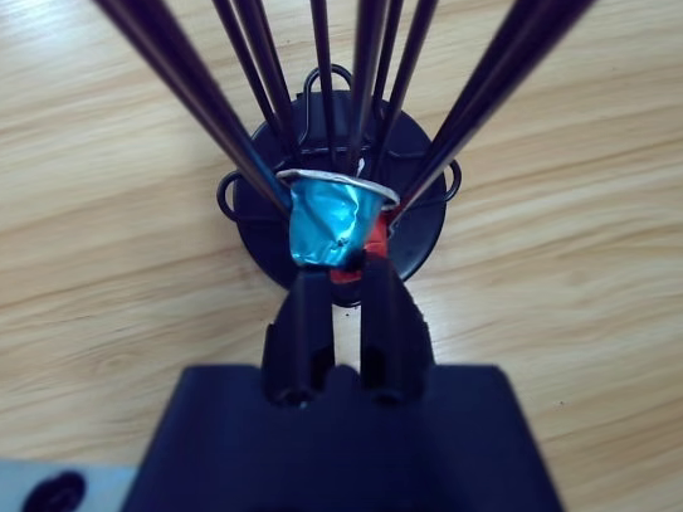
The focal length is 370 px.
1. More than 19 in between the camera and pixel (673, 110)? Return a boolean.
false
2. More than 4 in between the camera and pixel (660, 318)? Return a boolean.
true
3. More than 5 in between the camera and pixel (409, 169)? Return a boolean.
true
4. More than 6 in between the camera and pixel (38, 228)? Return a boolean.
true
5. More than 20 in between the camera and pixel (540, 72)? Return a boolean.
false
